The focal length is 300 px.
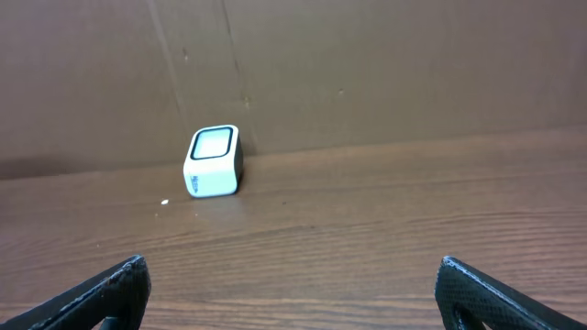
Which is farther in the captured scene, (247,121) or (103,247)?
(247,121)

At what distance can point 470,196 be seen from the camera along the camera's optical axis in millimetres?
412

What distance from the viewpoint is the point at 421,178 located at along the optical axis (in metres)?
0.475

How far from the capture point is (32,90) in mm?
668

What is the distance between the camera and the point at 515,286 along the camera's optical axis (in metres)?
0.279

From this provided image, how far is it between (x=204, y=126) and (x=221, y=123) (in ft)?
0.136

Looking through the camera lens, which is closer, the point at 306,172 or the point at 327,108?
the point at 306,172

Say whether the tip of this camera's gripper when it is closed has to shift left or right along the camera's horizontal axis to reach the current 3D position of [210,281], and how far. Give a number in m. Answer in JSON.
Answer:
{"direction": "left", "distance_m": 0.093}

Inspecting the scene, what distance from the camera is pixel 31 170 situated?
0.769m

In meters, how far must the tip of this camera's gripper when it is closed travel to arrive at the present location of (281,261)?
0.274

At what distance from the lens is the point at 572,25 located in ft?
1.612

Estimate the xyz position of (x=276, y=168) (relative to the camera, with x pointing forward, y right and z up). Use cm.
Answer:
(58.7, -2.8, -0.9)

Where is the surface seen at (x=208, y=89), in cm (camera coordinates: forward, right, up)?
(61.5, -17.0, 15.4)

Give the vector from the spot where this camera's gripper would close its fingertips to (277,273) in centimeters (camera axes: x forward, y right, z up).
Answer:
(24.6, -1.5, -9.1)

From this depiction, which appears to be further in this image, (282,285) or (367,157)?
(367,157)

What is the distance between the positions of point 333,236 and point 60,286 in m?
0.355

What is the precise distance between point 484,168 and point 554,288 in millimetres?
237

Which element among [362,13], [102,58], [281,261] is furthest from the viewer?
[102,58]

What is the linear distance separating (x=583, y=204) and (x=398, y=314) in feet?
0.960

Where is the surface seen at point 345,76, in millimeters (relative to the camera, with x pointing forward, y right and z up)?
(572, 105, 168)

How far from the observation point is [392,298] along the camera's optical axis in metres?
0.288

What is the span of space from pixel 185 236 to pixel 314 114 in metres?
0.341

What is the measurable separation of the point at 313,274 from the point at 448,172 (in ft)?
0.959

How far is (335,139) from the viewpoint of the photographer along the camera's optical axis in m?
0.630

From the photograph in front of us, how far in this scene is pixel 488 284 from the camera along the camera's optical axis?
72 millimetres

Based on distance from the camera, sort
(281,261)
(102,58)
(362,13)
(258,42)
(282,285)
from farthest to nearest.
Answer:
(102,58)
(258,42)
(362,13)
(281,261)
(282,285)

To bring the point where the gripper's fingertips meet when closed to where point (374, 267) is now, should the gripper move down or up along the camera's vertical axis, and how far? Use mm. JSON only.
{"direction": "down", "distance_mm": 79}
